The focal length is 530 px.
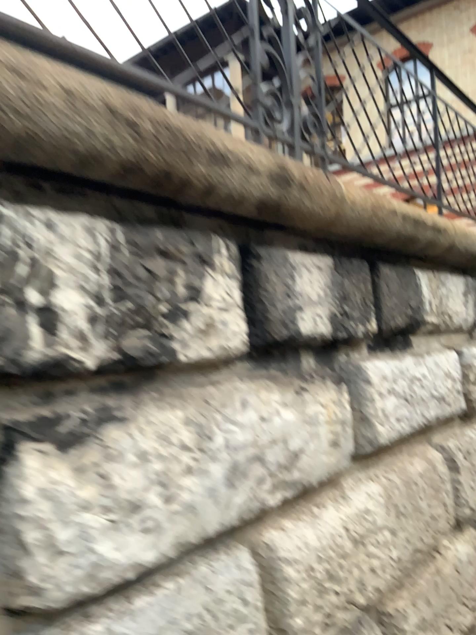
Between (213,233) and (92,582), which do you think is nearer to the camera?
(92,582)

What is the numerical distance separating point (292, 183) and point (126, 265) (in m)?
0.61

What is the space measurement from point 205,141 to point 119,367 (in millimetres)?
562

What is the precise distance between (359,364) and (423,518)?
75cm

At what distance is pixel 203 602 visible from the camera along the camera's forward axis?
3.93 feet

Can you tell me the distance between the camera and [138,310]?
1.22 m

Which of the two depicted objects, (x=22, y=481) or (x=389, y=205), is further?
(x=389, y=205)

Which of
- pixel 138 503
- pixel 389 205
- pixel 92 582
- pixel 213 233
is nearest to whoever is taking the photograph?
pixel 92 582

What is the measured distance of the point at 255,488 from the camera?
4.82 ft

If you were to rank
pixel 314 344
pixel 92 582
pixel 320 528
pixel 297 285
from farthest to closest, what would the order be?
pixel 314 344, pixel 297 285, pixel 320 528, pixel 92 582

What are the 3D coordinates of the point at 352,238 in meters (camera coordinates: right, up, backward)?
(0.46, 0.29, -2.12)

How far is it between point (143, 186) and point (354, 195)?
0.92m

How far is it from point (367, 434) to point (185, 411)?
98 centimetres

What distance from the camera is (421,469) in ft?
7.41

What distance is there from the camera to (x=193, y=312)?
135cm

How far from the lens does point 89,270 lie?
44.1 inches

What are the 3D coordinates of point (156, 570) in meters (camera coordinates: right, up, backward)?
(-0.18, -0.58, -1.20)

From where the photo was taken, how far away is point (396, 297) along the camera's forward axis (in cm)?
237

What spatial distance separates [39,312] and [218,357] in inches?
21.8

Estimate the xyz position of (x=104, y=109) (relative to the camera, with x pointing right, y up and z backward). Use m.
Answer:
(-0.25, 0.39, -1.02)

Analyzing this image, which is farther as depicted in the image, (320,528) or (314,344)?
(314,344)

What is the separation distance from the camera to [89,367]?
1.12 metres

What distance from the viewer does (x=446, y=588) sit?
2.30 meters
